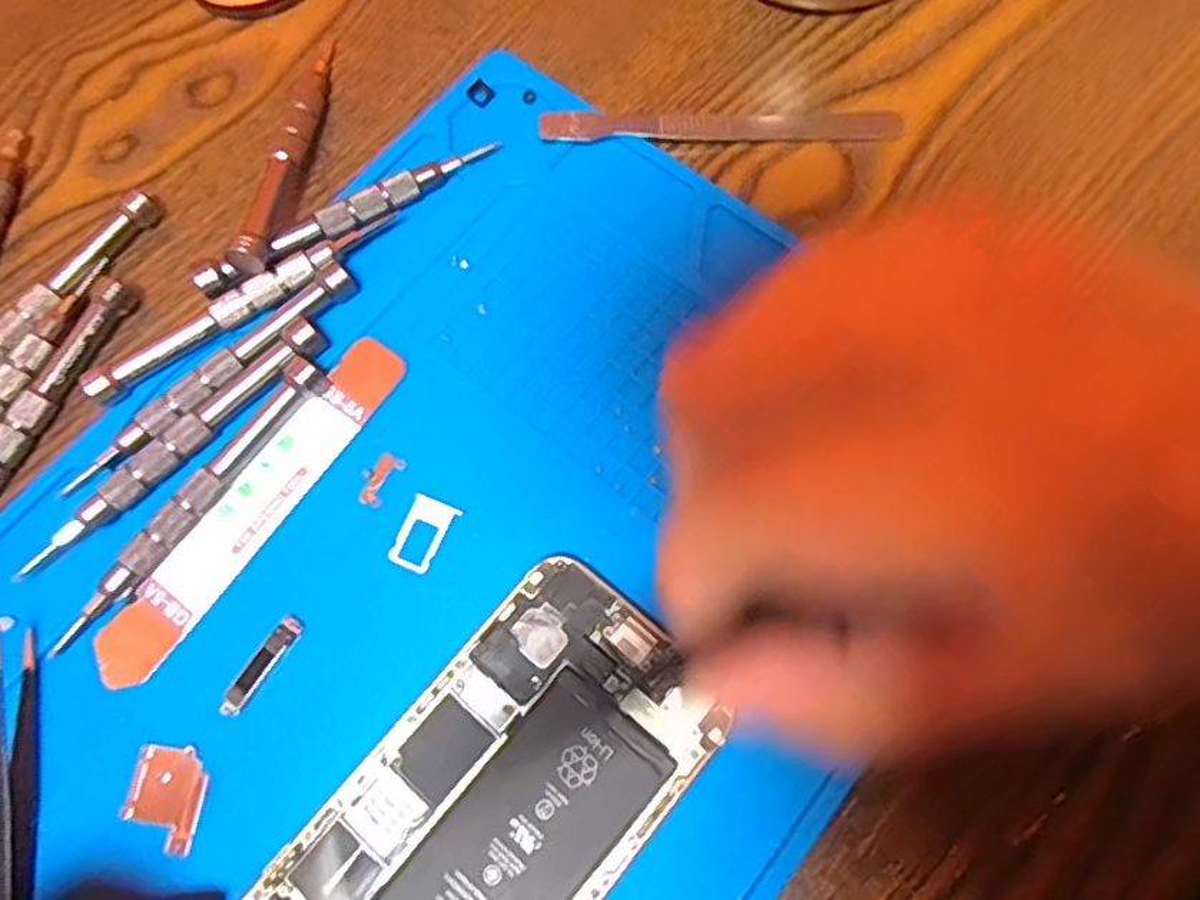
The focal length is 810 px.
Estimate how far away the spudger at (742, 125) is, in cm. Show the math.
Opposite edges: (537, 125), (903, 125)
Real span parallel to the image plane ≈ 12.2 cm
Span in the image = 903 - 537 = 366 px
Depth = focal length × real span / span in the image = 810 × 12.2 / 366 = 27.0 cm
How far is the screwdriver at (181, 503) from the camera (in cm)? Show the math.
Opposite edges: (313, 363), (52, 658)
Real span parallel to the image plane ≈ 11.1 cm
Span in the image = √((313 - 52)² + (658 - 363)²) = 394 px
Depth = focal length × real span / span in the image = 810 × 11.1 / 394 = 22.8 cm
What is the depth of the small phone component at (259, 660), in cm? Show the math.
Opposite edges: (298, 618), (223, 715)
Real span parallel to the image plane ≈ 3.3 cm
Span in the image = √((298 - 223)² + (715 - 618)²) = 123 px
Depth = focal length × real span / span in the image = 810 × 3.3 / 123 = 21.7 cm
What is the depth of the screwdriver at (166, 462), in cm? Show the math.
Opposite edges: (14, 579), (315, 329)
Real span parallel to the image plane ≈ 11.3 cm
Span in the image = √((315 - 14)² + (579 - 329)²) = 391 px
Depth = focal length × real span / span in the image = 810 × 11.3 / 391 = 23.4 cm
